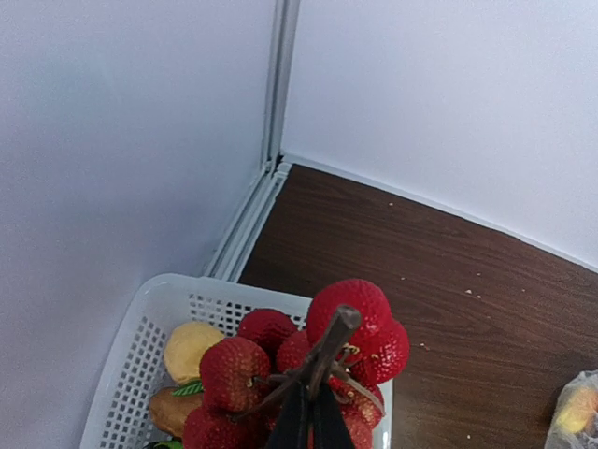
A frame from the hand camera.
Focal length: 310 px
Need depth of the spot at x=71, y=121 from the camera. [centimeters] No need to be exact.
15 centimeters
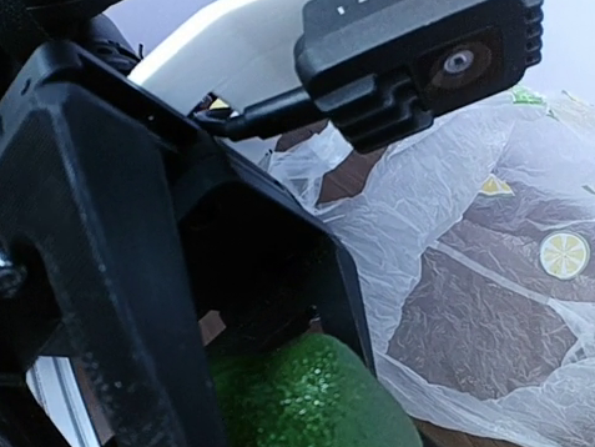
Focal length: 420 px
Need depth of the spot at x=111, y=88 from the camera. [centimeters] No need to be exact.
8 centimeters
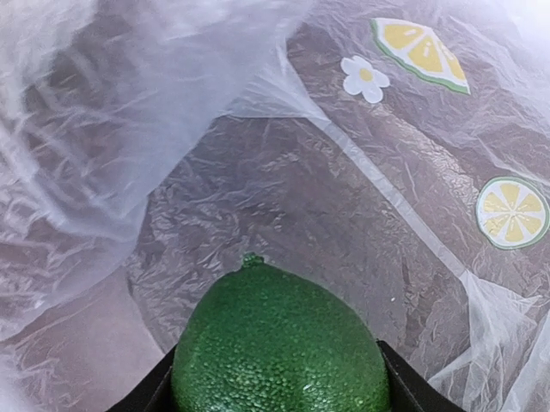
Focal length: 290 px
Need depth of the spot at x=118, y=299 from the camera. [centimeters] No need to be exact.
18 centimeters
